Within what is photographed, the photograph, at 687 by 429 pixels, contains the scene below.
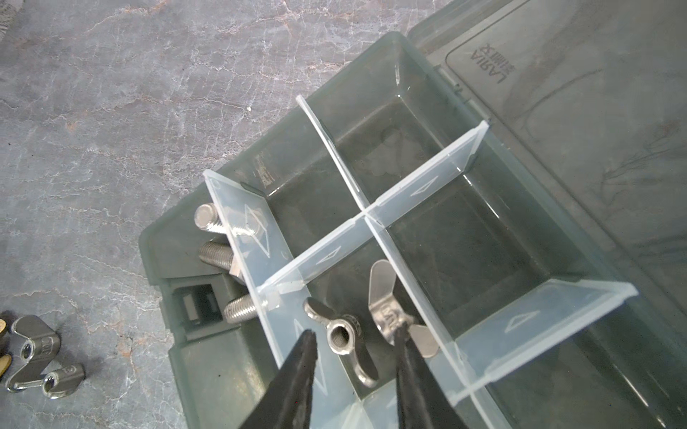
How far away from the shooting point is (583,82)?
0.486 feet

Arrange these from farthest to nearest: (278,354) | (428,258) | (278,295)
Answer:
(428,258)
(278,295)
(278,354)

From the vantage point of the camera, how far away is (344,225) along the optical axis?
11.2cm

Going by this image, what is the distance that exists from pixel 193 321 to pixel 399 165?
159 millimetres

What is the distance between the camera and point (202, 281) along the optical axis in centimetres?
16.8

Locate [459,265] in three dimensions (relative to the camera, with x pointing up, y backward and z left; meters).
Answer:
(-0.032, -0.146, -0.067)

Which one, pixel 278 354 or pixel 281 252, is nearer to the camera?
pixel 278 354

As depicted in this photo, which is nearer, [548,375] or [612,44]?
[548,375]

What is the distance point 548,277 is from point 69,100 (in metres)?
0.506

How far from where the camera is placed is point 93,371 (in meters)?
0.206

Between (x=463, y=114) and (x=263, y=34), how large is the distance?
209 millimetres

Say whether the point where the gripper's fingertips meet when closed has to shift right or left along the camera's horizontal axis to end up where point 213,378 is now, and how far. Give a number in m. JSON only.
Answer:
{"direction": "left", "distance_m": 0.079}

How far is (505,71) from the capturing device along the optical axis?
0.527ft

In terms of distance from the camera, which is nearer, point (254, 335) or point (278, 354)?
point (278, 354)

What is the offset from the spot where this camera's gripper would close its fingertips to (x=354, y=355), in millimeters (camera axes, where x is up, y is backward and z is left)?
(-26, -40, -3)

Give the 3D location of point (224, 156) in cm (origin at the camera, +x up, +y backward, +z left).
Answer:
(4.4, -21.4, 10.9)

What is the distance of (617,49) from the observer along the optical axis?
147mm

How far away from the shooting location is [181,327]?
0.452ft

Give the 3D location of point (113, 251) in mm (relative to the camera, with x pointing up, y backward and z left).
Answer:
(-38, -227, 221)

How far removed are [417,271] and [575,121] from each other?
0.415ft

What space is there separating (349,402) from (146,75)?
13.84 inches

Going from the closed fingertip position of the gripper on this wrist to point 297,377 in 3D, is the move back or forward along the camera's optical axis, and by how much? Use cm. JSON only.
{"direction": "back", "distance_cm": 2.1}

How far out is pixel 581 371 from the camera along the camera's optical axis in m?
0.122

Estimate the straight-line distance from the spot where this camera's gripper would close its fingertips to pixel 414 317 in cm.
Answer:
6.2

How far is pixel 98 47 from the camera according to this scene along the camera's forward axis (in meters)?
0.303

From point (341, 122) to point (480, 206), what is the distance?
4.15 inches

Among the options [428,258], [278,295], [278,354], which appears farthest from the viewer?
[428,258]
